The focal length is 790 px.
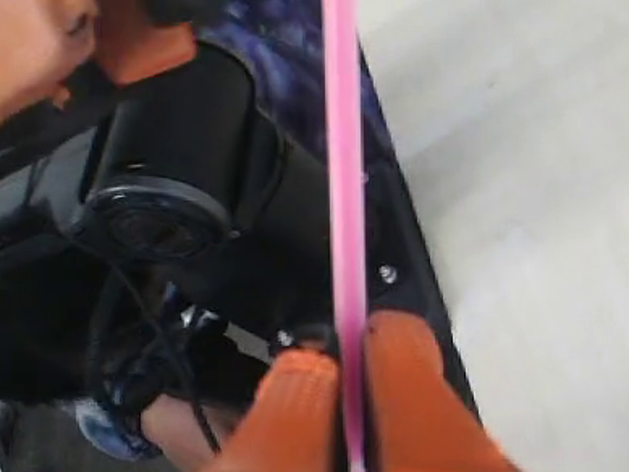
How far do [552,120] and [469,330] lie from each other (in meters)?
0.126

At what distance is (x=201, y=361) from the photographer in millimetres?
476

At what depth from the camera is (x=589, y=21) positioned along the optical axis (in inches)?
17.57

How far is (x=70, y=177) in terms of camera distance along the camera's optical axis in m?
0.398

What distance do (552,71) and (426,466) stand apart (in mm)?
402

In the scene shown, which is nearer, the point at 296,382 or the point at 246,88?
the point at 296,382

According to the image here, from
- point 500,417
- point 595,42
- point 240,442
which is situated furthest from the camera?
point 595,42

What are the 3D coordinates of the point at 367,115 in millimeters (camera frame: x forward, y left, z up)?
(525, -35, 80)

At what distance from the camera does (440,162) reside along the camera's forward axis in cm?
46.7

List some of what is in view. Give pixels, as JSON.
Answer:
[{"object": "stick", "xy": [337, 59]}]

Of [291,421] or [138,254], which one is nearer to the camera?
[291,421]

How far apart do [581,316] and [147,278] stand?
0.213 meters

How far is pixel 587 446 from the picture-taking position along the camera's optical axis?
13.16 inches

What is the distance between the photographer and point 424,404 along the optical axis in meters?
0.093

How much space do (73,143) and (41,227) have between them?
4.9 centimetres

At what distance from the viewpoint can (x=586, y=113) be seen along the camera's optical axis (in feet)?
1.365

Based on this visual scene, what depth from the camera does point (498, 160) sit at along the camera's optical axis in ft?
1.441

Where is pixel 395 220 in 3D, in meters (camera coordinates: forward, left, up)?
(0.443, -0.045, 0.009)
